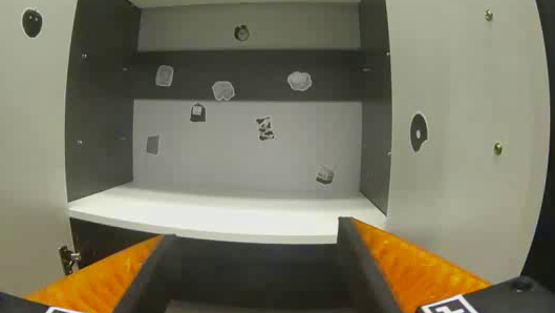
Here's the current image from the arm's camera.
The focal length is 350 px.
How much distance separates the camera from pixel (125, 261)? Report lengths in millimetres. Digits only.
123

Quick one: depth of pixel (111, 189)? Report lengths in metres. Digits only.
0.657

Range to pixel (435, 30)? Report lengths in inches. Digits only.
11.6

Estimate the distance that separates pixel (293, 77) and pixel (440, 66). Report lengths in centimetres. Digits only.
47.4

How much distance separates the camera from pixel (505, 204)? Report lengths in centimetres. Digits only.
19.5

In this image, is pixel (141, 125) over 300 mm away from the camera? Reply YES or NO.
YES

